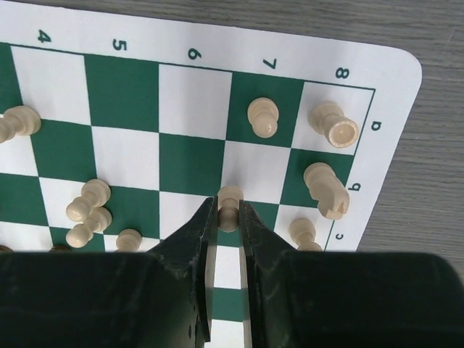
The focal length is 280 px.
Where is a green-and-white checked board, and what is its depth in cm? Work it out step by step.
Pixel: (141, 99)
Edge pixels: (42, 126), (402, 129)
Apparent span = √((402 − 42)² + (129 − 126)²) = 360 px
Actual span ≈ 19.8 cm
Depth = focal length × actual span / apparent span = 280 × 19.8 / 360 = 15.4 cm
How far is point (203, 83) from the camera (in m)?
0.145
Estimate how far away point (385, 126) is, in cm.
15.3
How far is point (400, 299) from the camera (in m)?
0.031
